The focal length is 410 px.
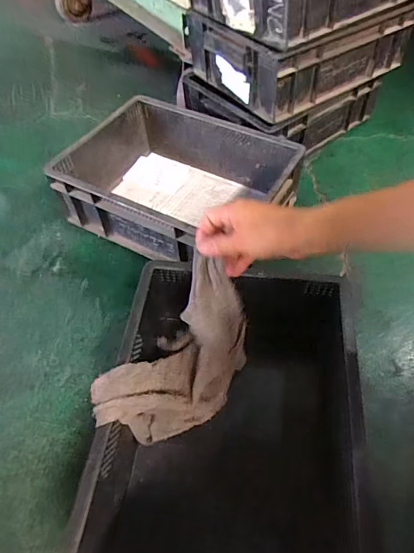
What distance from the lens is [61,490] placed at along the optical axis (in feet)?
1.568

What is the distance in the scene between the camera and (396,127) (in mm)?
884

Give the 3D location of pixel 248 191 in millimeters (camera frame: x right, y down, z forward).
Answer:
(76, -156, 745)

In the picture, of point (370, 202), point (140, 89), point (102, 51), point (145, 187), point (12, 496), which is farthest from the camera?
point (102, 51)

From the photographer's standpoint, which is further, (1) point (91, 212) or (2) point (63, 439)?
(1) point (91, 212)

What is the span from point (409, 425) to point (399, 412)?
0.018 m

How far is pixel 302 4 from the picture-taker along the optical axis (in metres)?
0.549

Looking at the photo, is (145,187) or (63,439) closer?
(63,439)

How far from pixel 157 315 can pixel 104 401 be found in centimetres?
19.6

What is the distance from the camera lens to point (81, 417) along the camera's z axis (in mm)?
522

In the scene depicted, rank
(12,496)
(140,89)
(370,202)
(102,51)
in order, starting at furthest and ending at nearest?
(102,51)
(140,89)
(12,496)
(370,202)

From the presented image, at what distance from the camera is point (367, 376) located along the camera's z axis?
0.526 metres

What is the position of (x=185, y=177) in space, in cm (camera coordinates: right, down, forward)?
(-4.0, -18.7, 77.8)

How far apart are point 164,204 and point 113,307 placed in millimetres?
211

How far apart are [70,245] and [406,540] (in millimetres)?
611

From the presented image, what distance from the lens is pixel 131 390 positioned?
0.417 m

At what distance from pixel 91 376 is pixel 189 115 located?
45.7 cm

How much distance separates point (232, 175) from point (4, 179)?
434 millimetres

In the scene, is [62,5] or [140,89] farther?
[62,5]

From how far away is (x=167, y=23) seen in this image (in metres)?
0.872

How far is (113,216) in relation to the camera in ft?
2.095

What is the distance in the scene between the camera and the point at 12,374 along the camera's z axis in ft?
1.855

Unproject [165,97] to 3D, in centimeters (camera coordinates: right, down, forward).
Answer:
(-9.7, -42.6, 97.9)
